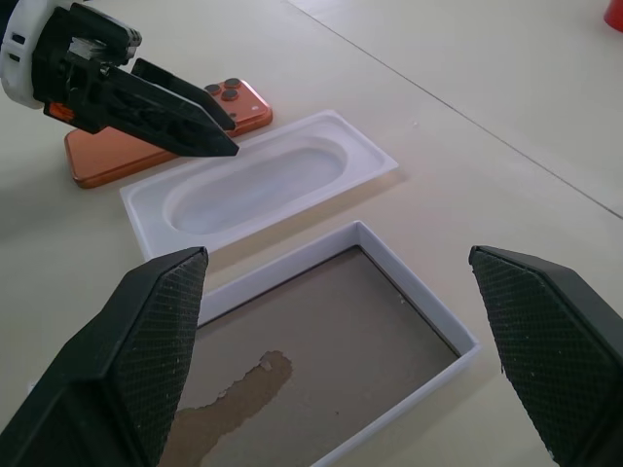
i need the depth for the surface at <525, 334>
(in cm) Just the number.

7.7

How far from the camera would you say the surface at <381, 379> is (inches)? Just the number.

6.9

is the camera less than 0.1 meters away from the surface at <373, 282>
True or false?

False.

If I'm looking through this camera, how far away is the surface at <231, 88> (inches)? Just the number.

13.3

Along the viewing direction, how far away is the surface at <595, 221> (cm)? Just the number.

23.3

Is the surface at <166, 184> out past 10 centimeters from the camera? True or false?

True.

